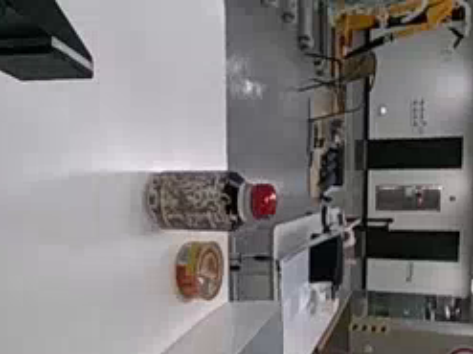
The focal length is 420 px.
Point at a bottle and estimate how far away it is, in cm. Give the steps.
Position in the image: (196, 199)
Edges: (146, 200), (276, 200)
Size in the image = 276 − 146 = 130 px
Physical size ≈ 13.8 cm
Distance = focal length × physical size / size in the image = 420 × 13.8 / 130 = 44.6 cm
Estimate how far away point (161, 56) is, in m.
0.46
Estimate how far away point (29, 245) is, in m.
0.30
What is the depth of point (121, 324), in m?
0.41
